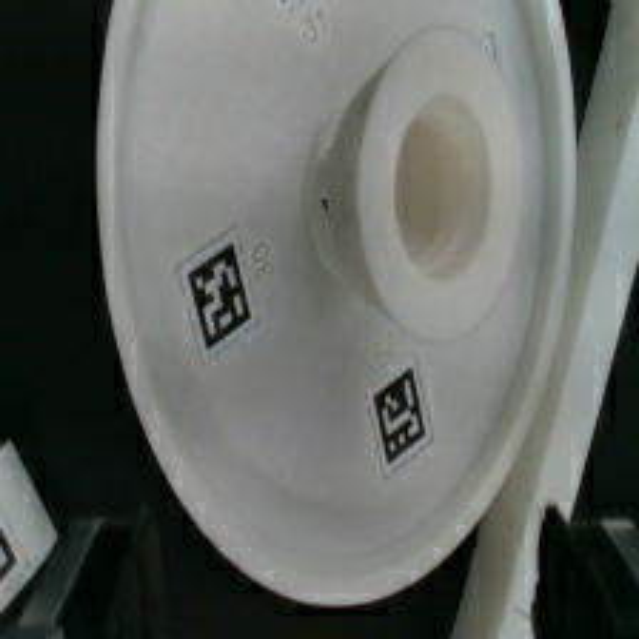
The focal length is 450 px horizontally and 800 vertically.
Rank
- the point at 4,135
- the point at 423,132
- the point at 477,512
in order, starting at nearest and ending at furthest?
the point at 423,132 < the point at 4,135 < the point at 477,512

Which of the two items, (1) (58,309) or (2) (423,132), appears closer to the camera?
(2) (423,132)

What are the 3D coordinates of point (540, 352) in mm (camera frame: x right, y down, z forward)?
(101, 10, 210)

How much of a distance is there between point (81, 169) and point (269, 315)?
0.272 ft

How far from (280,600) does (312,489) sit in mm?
35

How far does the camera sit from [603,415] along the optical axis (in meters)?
0.241

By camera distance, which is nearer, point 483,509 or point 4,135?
point 4,135

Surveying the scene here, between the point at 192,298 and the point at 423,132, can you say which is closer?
the point at 423,132

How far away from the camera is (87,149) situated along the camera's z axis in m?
0.184

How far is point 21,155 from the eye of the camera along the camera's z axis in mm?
179

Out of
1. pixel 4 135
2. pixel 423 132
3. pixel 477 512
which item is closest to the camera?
pixel 423 132

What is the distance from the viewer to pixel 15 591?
18.1cm

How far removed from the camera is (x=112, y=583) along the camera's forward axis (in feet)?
0.233

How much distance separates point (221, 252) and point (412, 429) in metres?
0.100

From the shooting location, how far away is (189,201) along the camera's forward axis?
0.189 meters

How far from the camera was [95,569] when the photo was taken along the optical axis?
72 mm

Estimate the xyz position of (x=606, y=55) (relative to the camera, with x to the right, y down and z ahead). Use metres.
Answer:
(0.138, -0.071, 0.221)

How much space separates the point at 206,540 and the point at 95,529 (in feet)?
0.441

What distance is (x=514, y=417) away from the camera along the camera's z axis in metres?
0.209

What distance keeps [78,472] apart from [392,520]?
139 millimetres

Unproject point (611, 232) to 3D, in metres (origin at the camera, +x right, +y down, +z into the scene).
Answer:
(0.129, -0.021, 0.202)

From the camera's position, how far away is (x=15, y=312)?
18.4 centimetres

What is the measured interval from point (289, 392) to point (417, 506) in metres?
0.069
